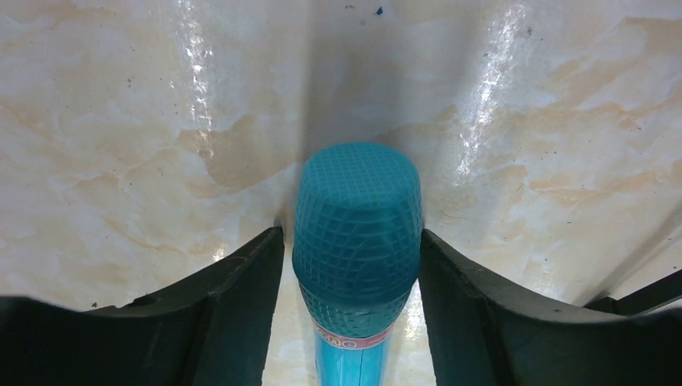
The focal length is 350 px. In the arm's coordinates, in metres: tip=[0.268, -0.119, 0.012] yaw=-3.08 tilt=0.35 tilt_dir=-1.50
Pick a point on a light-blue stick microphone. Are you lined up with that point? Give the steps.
Light-blue stick microphone: at (359, 201)
Going straight down, the gripper lands at: (346, 238)
Offset right in the picture ~ 0.004 m
Offset up in the picture ~ 0.039 m
Picture right, in the arm's axes = (cos(yaw), sin(yaw)) = (cos(-3.08), sin(-3.08)) = (-0.998, -0.062)
Picture up, in the arm's axes = (-sin(yaw), cos(yaw)) = (0.062, -0.998)
Move = offset right * picture right + offset up * picture up = 0.004 * (-0.998, -0.062) + 0.039 * (0.062, -0.998) = (-0.002, -0.039) m
Target = tip + move = (0.268, -0.119) + (-0.002, -0.039) = (0.266, -0.158) m
Length of the move = sqrt((-0.002)**2 + (-0.039)**2) = 0.039 m
Lined up (within 0.02 m)? 0.039 >= 0.02, so no
